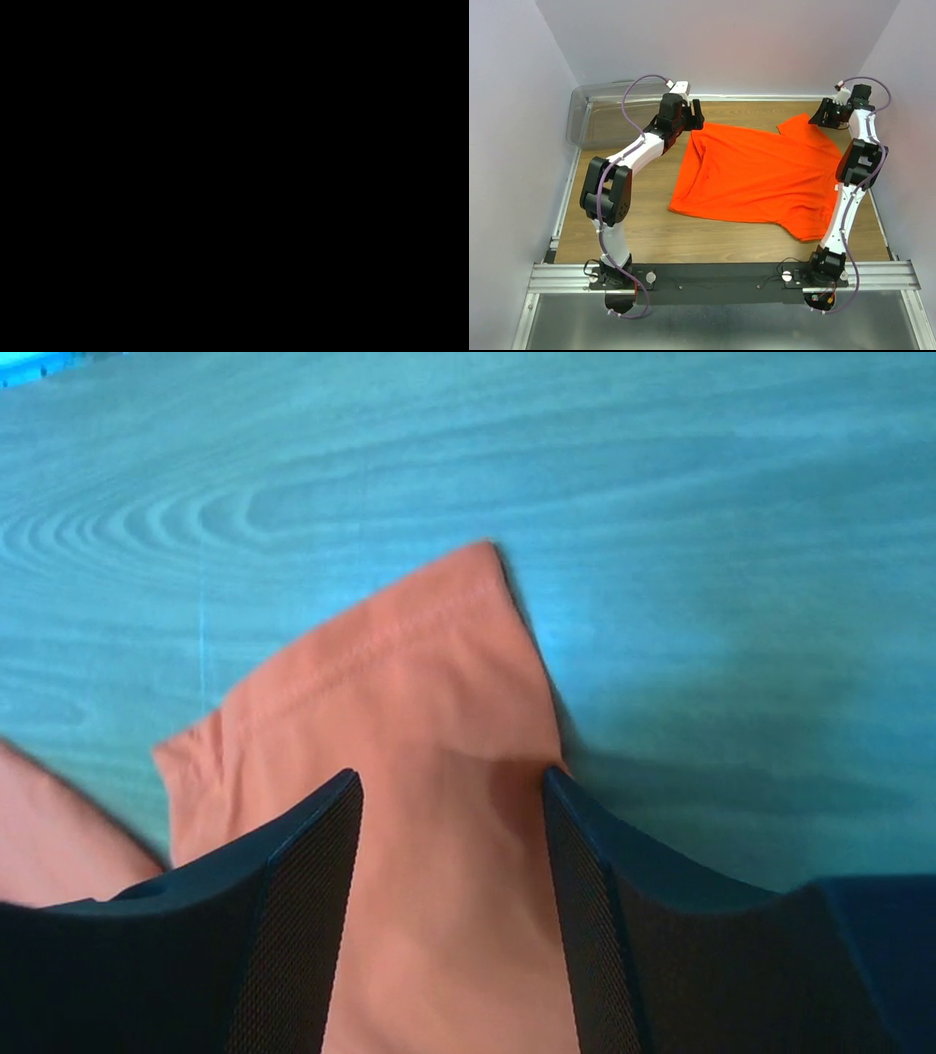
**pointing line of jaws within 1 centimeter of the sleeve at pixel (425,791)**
no

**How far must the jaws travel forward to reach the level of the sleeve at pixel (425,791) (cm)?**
1.0 centimeters

